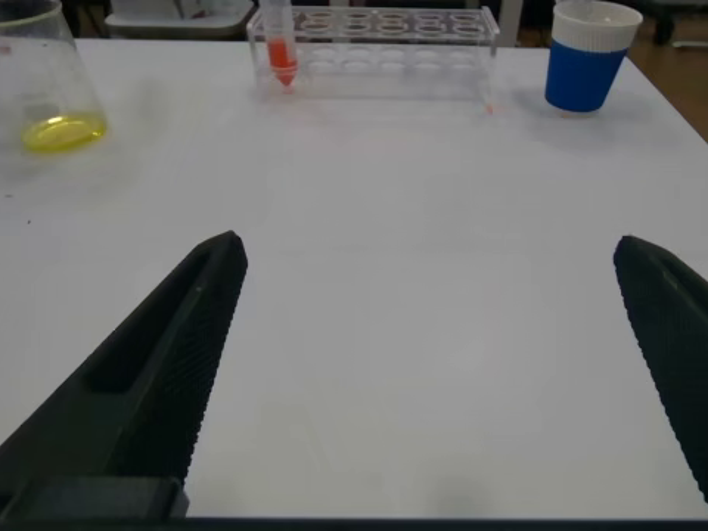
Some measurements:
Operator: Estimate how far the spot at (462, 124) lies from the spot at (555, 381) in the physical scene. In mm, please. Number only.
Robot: 294
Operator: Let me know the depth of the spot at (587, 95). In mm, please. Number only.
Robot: 455
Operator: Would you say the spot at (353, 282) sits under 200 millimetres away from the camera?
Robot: Nope
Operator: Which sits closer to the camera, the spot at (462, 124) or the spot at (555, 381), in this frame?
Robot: spot at (555, 381)
